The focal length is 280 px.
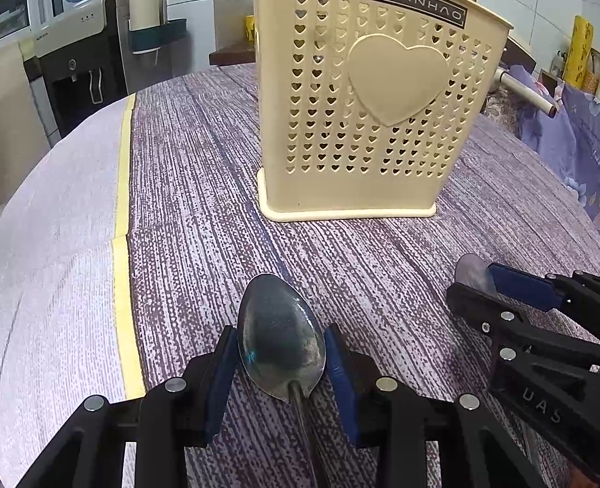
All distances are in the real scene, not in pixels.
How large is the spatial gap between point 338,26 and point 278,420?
0.169 m

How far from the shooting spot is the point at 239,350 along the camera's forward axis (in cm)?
11.4

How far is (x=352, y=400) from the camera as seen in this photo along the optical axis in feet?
0.239

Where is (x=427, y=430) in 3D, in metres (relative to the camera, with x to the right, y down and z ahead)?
(0.038, 0.052, 0.061)

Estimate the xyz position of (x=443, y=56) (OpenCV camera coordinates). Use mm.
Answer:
(73, -94, 105)

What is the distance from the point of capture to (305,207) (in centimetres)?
17.7

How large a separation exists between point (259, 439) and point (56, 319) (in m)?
0.132

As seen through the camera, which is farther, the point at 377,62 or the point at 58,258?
the point at 58,258

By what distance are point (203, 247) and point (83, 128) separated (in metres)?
0.312

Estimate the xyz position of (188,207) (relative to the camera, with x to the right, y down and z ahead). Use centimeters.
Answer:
(-7.7, -2.6, 18.3)

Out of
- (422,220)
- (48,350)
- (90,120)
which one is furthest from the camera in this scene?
(90,120)

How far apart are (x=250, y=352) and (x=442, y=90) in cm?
16.1

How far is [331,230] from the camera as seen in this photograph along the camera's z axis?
17.6 cm

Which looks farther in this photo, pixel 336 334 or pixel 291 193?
pixel 291 193

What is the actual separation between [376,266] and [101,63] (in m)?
0.764

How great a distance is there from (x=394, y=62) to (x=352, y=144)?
0.052m

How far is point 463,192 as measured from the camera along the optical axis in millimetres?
228

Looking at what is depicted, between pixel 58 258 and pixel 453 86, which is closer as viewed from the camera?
pixel 453 86

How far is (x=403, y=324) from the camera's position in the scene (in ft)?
0.450

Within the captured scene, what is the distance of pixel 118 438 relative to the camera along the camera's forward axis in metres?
0.055

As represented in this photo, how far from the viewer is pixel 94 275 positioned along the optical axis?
0.451ft

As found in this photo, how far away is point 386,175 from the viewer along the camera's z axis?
0.544ft

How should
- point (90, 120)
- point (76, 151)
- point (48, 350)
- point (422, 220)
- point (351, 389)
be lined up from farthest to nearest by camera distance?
1. point (90, 120)
2. point (76, 151)
3. point (422, 220)
4. point (48, 350)
5. point (351, 389)
